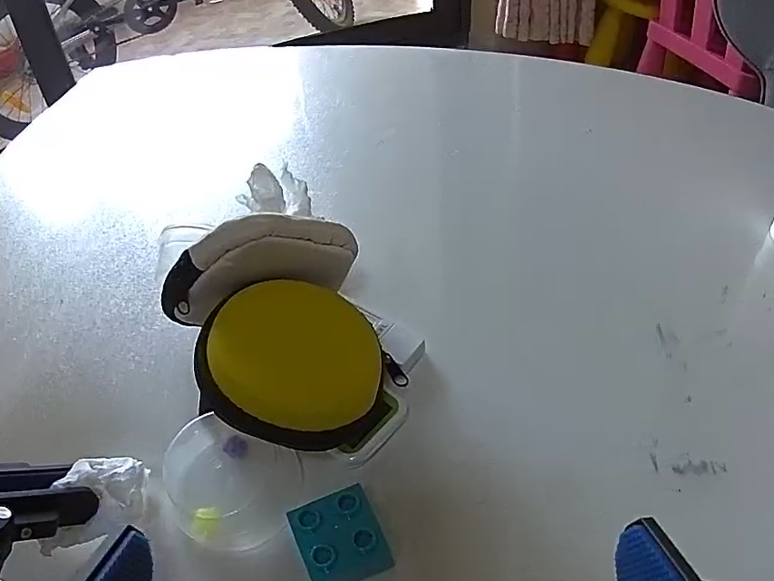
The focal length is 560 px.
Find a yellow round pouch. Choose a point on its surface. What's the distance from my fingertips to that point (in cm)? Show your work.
Where the fingertips would meet: at (385, 527), depth ≈ 12.9 cm
Yellow round pouch: at (287, 360), depth ≈ 21.0 cm
Forward = object depth − fingertip depth = 21.0 − 12.9 = 8.1 cm
Right of the fingertips ≈ -3.6 cm
Down from the fingertips ≈ -4.1 cm
Distance = √(forward² + right² + down²) = √(8.1² + (-3.6)² + (-4.1)²) = 9.8 cm
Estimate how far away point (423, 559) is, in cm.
21.0
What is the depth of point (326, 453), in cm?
24.0
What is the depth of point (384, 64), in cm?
45.7
